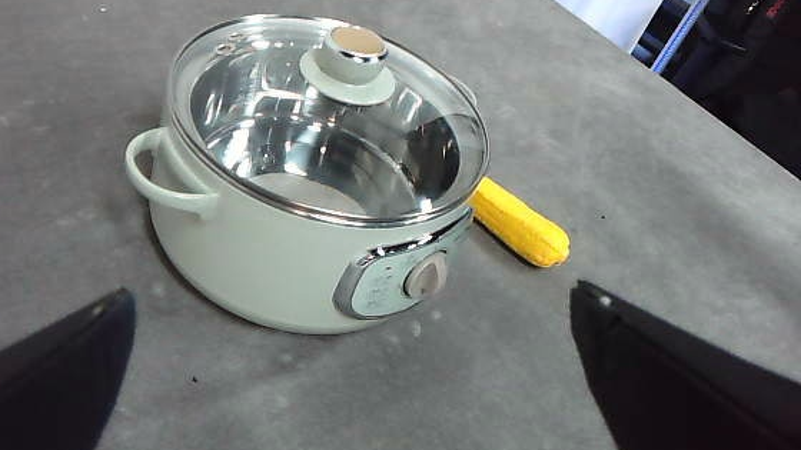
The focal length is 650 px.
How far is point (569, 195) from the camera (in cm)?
71.4
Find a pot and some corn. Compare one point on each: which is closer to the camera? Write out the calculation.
Pot: pixel (302, 246), depth: about 40.1 cm
Corn: pixel (519, 222), depth: about 59.6 cm
Comparison: 40.1 < 59.6
Answer: pot
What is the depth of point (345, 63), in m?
0.432
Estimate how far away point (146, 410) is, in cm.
41.4
